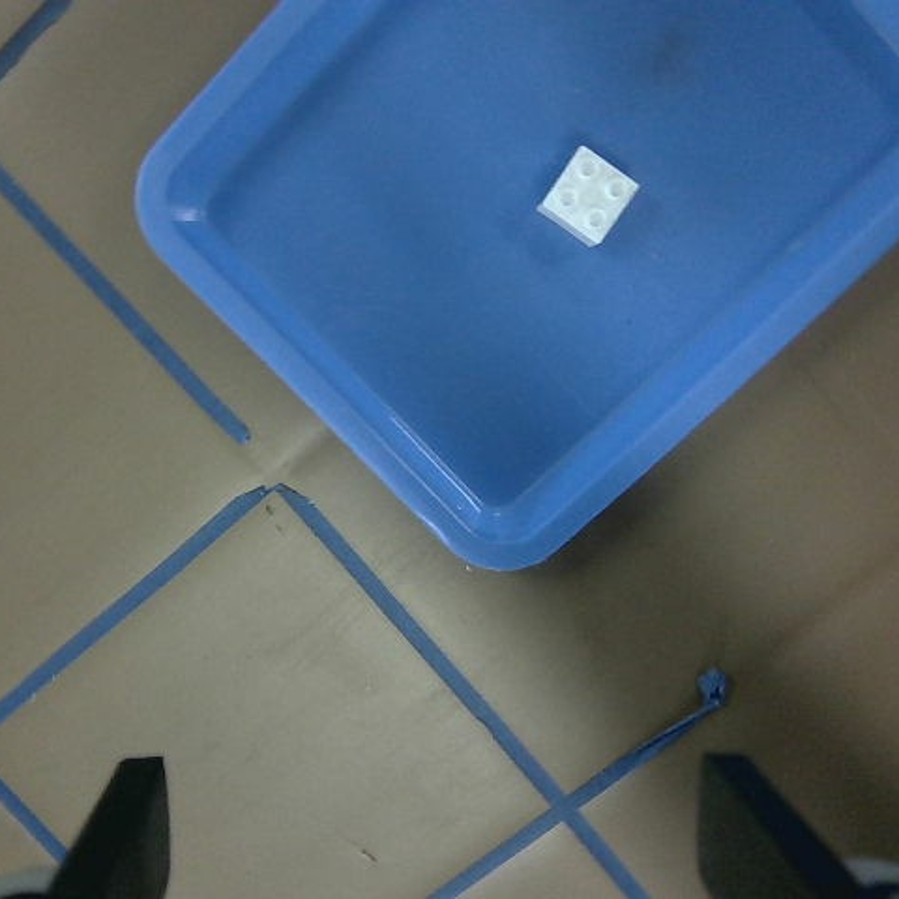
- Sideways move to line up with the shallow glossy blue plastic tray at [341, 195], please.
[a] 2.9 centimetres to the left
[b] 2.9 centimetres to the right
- [a] 2.9 centimetres to the left
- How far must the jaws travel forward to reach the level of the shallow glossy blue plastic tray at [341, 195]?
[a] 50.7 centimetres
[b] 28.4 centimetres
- [b] 28.4 centimetres
